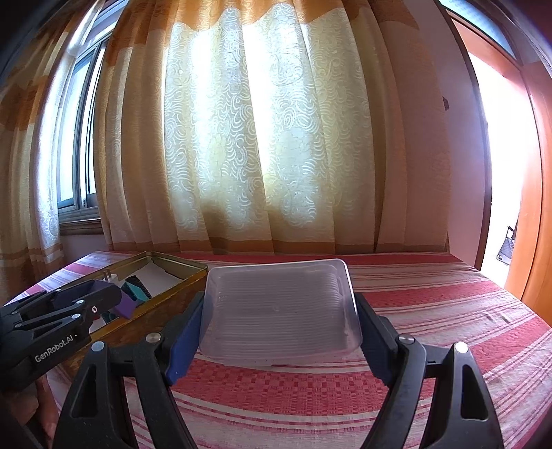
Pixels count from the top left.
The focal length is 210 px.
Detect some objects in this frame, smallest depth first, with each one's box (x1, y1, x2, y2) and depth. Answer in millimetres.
1. purple block: [111, 290, 137, 319], 152 mm
2. teal object: [125, 282, 149, 302], 215 mm
3. gold box: [61, 251, 207, 379], 223 mm
4. beige patterned curtain: [93, 0, 449, 254], 436 mm

